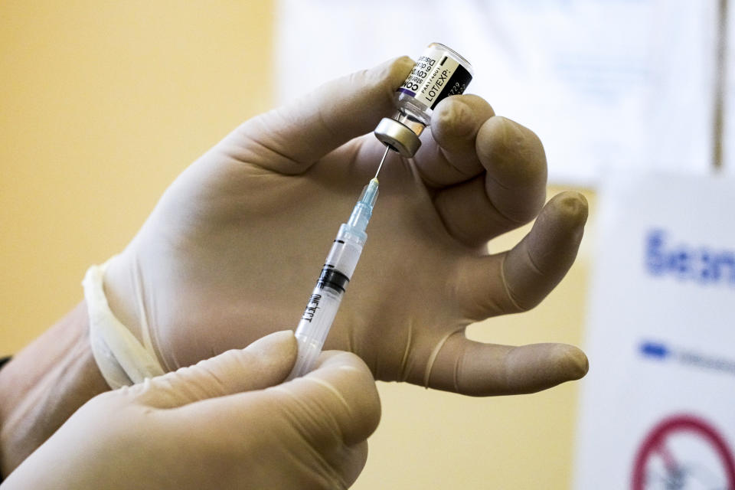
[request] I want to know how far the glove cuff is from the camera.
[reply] 31.9cm
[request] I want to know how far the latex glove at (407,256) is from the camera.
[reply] 30.1cm
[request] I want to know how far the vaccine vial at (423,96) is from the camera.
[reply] 26.7cm
